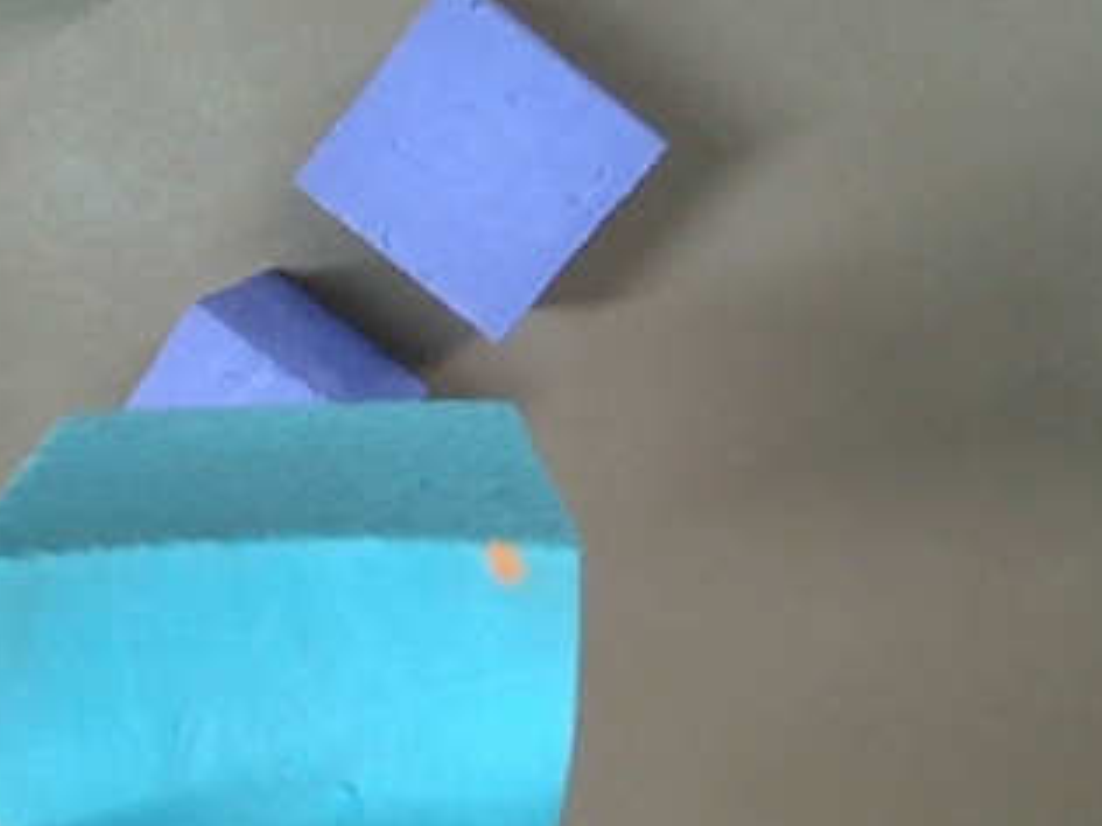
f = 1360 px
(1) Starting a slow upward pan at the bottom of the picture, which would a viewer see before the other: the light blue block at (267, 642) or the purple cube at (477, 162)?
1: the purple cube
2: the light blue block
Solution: 2: the light blue block
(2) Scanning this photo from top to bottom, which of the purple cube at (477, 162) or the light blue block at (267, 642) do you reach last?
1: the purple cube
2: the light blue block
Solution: 2: the light blue block
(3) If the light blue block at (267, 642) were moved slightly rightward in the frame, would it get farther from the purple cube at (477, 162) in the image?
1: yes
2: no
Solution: 2: no
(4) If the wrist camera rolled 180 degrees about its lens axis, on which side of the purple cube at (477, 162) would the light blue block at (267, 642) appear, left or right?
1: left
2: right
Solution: 2: right
